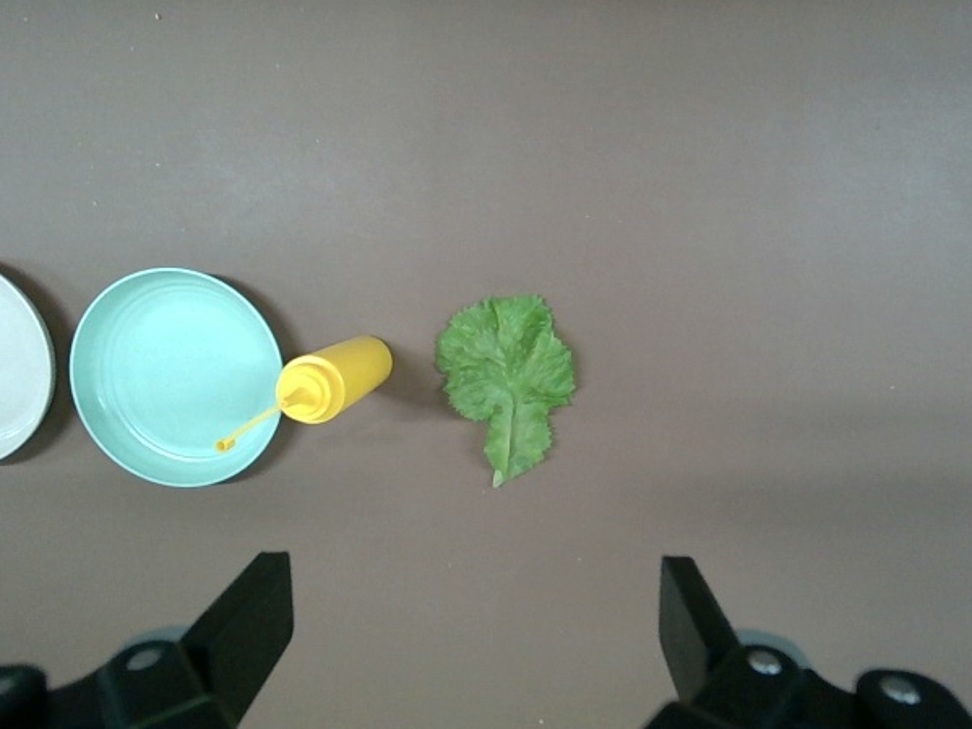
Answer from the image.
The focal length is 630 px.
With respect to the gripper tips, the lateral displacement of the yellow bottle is 123 mm left.
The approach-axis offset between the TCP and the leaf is 384 mm.
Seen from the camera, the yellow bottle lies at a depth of 417 mm.
